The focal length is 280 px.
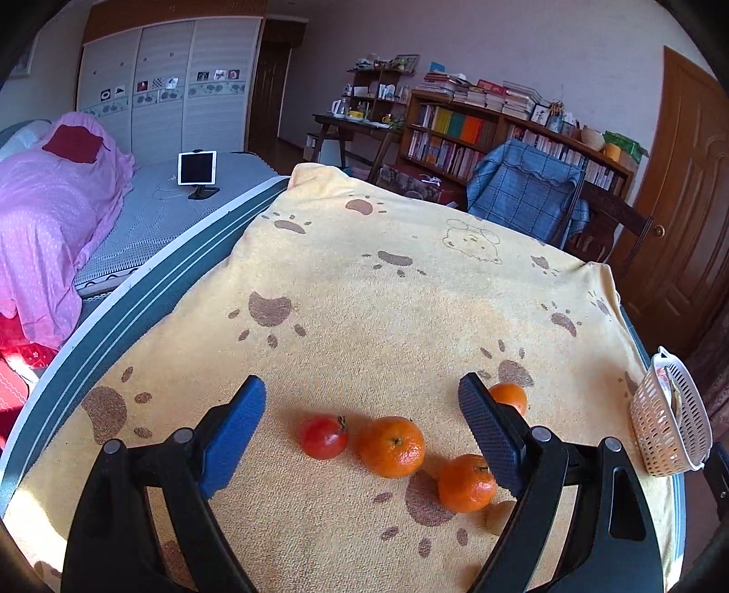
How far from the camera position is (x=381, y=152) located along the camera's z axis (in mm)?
1935

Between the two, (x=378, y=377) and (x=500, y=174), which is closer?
(x=378, y=377)

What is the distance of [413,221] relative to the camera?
16.33 inches

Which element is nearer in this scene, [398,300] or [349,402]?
[349,402]

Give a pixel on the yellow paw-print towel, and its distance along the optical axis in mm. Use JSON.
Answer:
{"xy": [364, 283], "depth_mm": 280}

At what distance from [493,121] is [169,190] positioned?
1952 mm

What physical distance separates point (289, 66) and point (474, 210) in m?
5.126

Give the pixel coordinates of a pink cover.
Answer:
[54, 214]

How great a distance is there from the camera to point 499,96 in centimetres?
115.9

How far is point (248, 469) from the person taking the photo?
139 mm

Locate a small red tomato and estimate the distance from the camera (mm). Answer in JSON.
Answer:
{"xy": [323, 436], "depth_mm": 146}

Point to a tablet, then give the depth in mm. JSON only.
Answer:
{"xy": [196, 168], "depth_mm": 1080}

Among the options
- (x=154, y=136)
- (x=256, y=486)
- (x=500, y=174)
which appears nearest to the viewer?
(x=256, y=486)

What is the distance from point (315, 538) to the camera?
0.379 ft

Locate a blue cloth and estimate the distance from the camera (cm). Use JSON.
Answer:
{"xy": [523, 192], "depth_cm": 114.0}

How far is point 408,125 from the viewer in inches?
72.12

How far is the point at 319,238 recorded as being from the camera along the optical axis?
0.339 meters

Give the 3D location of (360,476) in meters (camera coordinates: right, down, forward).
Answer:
(-0.001, 0.110, 0.152)

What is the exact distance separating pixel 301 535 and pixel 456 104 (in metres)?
2.035

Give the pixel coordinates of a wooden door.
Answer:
[679,200]

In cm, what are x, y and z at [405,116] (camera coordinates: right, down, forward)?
(33.5, -142.0, 180.6)

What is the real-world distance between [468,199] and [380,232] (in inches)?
48.07

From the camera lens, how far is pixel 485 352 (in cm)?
24.8
